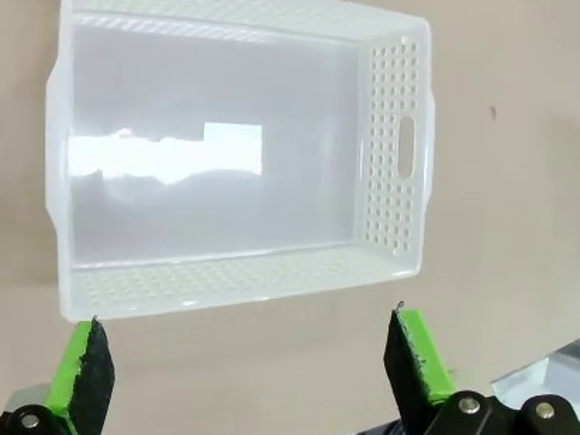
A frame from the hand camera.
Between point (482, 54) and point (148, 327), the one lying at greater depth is point (482, 54).
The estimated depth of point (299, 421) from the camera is 481mm.
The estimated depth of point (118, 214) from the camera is 359mm.
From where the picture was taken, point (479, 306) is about 600mm away.
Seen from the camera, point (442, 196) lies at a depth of 531mm.
